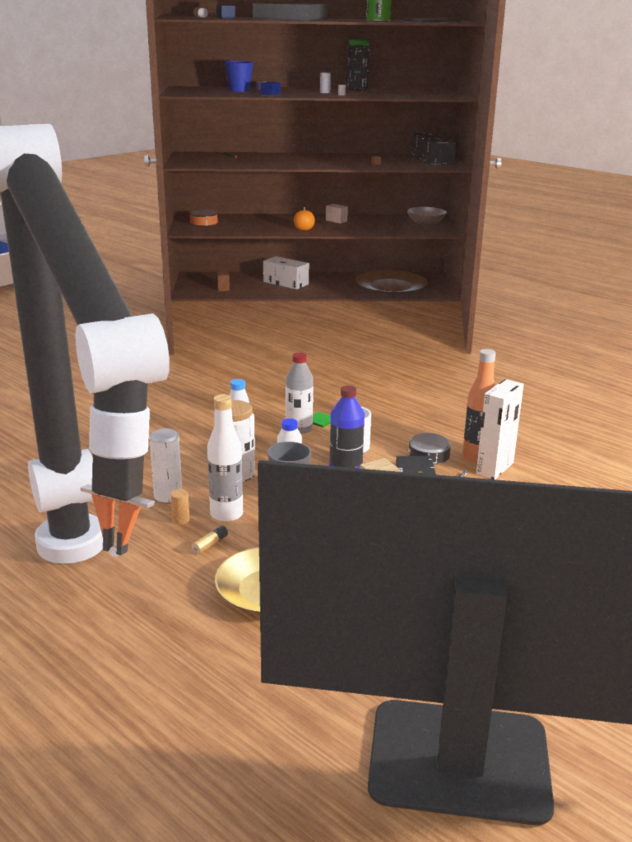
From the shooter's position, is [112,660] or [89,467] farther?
[89,467]

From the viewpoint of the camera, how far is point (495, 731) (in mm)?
1145

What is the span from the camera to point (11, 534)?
61.14 inches

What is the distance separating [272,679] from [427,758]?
0.217 meters

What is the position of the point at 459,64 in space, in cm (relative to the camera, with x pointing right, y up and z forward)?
(44.0, 109.2, 271.9)

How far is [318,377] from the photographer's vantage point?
219.5 centimetres

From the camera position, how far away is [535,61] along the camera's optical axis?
15.785 feet

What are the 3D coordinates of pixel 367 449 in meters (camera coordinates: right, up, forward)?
(0.107, -0.059, 1.854)

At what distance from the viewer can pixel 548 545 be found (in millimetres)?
955

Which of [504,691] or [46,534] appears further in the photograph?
[46,534]

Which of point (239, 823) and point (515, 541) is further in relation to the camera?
point (239, 823)

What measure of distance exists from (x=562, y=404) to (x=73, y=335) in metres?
1.303

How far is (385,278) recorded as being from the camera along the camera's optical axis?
2.916 m

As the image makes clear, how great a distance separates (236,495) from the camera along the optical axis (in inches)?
62.55

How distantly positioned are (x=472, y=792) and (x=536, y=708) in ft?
0.412

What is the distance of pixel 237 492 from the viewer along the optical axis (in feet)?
5.212

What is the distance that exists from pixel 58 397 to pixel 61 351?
0.241ft

